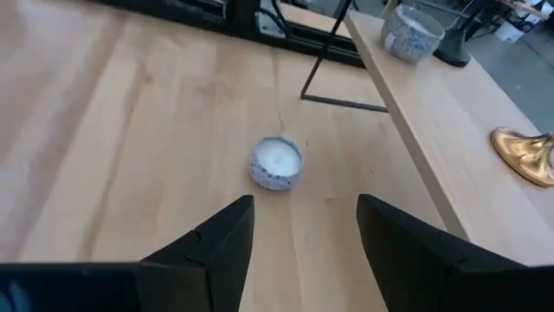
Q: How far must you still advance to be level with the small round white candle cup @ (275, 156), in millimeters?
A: The small round white candle cup @ (275, 156) is 202 millimetres ahead.
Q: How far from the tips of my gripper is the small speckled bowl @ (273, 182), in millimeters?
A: Estimated at 199 millimetres.
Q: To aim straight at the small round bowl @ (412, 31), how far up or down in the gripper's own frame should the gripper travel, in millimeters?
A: Offset is 76 millimetres up.
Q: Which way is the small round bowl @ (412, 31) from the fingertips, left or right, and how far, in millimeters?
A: Should be 124 millimetres to the right.
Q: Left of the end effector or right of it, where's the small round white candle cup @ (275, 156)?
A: Left!
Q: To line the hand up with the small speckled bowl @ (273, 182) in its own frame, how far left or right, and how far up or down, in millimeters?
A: The sideways and vertical offset from the gripper's axis to the small speckled bowl @ (273, 182) is 16 millimetres to the left and 78 millimetres down.
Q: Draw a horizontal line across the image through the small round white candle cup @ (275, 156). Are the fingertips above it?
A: No.
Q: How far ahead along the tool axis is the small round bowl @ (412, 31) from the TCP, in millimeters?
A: It's 211 millimetres.
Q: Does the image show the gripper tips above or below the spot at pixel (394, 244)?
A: In the image, the gripper tips are above the spot at pixel (394, 244).
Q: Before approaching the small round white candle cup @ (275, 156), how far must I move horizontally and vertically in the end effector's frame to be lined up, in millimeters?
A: The in-plane displacement from the gripper axis to the small round white candle cup @ (275, 156) amounts to 14 millimetres to the left and 55 millimetres down.
